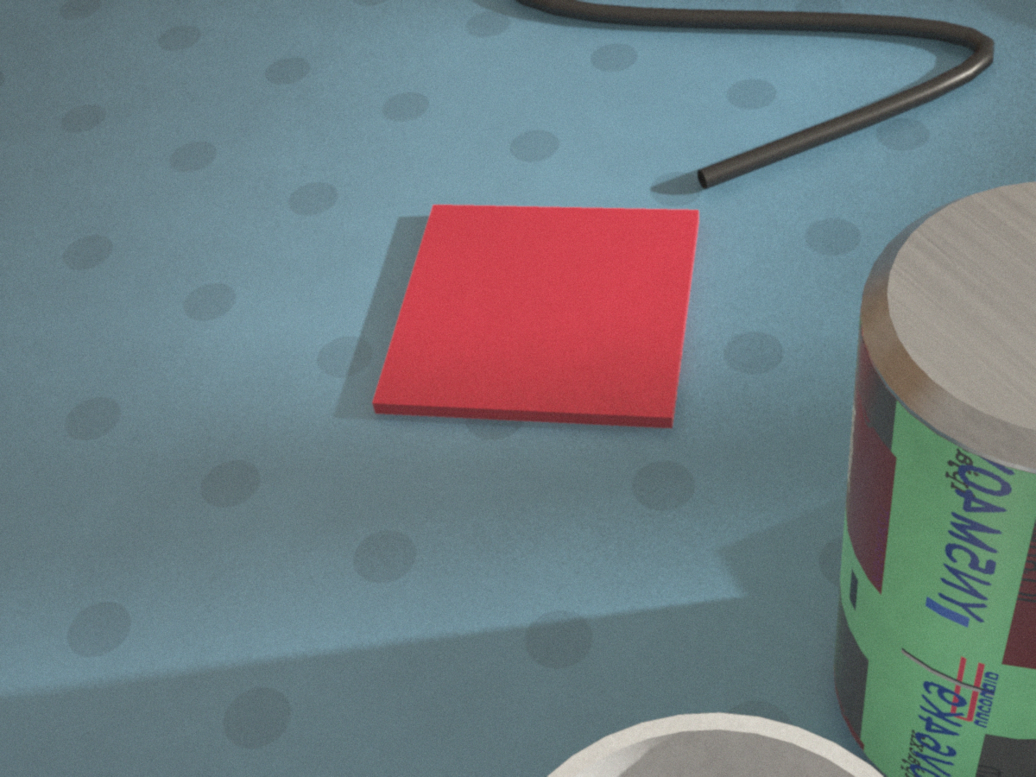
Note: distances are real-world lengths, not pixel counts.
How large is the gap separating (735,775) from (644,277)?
0.656ft

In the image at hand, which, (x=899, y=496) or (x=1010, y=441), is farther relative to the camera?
(x=899, y=496)

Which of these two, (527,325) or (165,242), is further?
(165,242)

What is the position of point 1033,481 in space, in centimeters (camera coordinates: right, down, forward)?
(7.7, 1.4, 21.9)

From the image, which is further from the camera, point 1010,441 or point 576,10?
point 576,10

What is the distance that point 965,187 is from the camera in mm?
433

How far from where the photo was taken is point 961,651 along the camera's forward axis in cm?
25.9

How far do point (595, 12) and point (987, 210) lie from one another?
28.2cm

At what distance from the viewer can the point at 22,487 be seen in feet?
1.308

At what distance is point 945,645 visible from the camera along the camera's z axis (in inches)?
10.26

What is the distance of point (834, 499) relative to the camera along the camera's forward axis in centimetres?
36.3

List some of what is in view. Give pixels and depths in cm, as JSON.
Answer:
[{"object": "tile", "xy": [544, 316], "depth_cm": 41.2}]

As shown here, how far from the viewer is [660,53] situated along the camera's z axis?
496mm

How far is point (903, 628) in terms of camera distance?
0.267 metres

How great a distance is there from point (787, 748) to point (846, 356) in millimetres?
180

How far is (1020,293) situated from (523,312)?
7.70 inches

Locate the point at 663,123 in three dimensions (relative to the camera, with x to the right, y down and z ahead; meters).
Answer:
(0.047, -0.085, 0.470)

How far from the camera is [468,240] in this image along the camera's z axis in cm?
43.8
